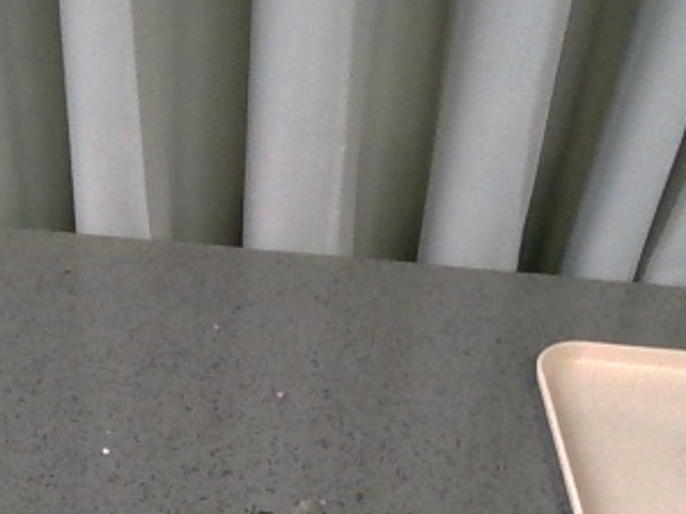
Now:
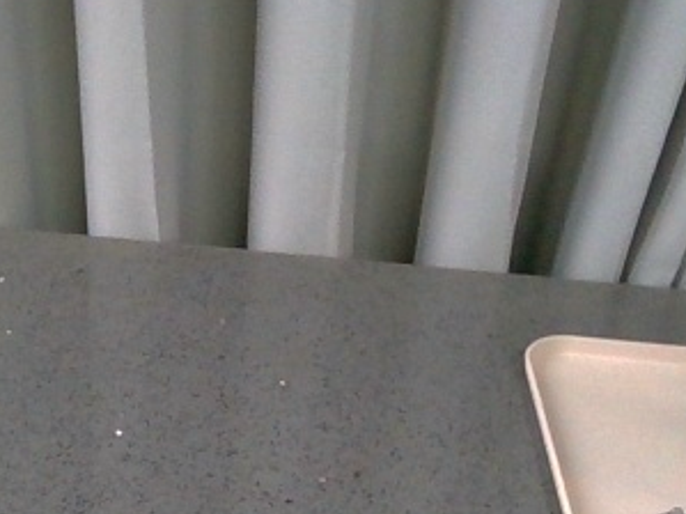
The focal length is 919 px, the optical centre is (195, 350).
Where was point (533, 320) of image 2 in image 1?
[544, 322]
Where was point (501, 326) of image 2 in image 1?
[510, 330]
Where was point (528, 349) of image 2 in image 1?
[540, 357]
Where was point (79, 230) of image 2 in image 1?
[66, 227]
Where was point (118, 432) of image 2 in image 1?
[105, 450]
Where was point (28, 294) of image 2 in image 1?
[12, 298]
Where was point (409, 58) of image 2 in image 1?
[413, 47]
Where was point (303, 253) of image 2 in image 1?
[302, 251]
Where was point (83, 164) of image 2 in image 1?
[70, 158]
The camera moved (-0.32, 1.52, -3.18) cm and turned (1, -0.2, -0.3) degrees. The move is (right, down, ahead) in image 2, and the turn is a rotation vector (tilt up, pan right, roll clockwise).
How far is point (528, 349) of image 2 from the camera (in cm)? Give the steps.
Same point in image 1: (540, 357)
Lens distortion: small
Without the rotation = (540, 357) rotated by (-1, 0.2, 0.3) degrees = (544, 375)
Parallax in y = 375 - 349 = 26 px
Pixels from centre = 375 - 350 = 25 px
Depth = (focal length * move down - pixels from centre * move ahead) / parallax = (919 * 1.52 - 25 * (-3.18)) / 26 = (1396.88 - (-79.5)) / 26 = 1476.38 / 26 = 56.8 cm
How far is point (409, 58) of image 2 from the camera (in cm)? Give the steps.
Same point in image 1: (413, 47)
Lens distortion: small
Without the rotation = (413, 47) rotated by (-1, 0.2, 0.3) degrees = (417, 66)
Parallax in x = 417 - 409 = 8 px, too small to triangulate
Estimated depth ~ 63.9 cm
